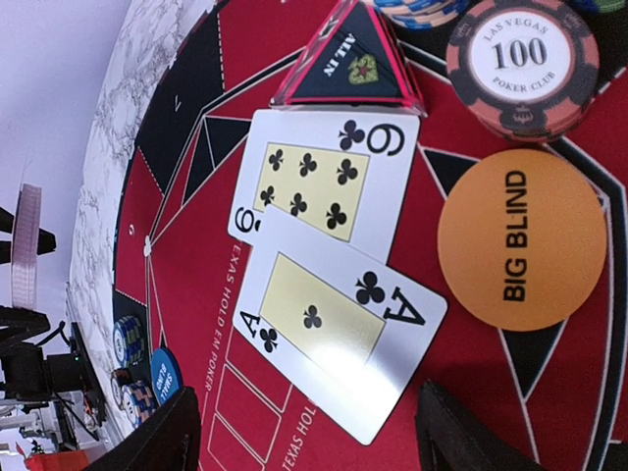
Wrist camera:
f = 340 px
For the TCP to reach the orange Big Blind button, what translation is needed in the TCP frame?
Looks like 56 mm right, 56 mm up and 8 mm forward.
